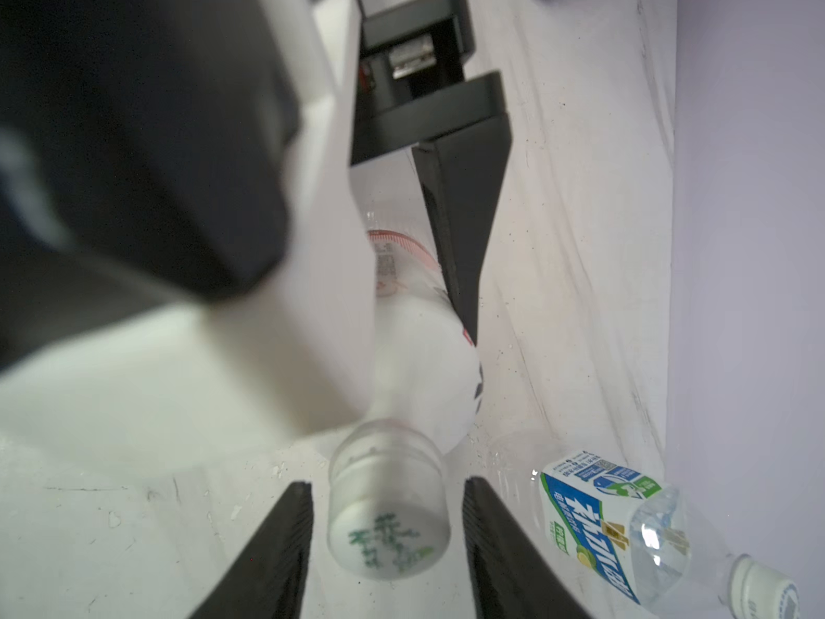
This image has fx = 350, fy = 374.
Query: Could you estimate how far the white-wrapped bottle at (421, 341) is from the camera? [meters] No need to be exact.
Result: 0.11
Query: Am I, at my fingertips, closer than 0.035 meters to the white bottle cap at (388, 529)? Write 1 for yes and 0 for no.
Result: 1
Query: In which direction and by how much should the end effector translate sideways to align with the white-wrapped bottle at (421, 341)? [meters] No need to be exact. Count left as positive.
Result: -0.01
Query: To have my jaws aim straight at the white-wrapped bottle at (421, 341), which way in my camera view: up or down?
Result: up
